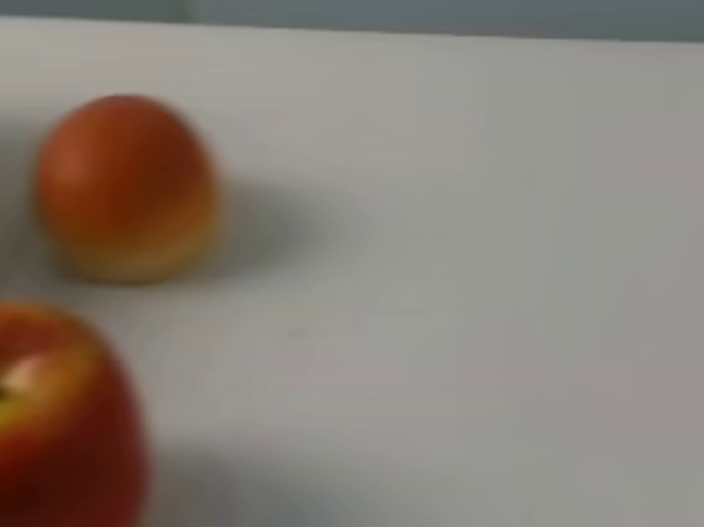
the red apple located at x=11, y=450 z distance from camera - 16.8 inches
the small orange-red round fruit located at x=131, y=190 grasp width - 2.6 inches
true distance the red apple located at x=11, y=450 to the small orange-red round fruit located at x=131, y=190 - 6.1 inches
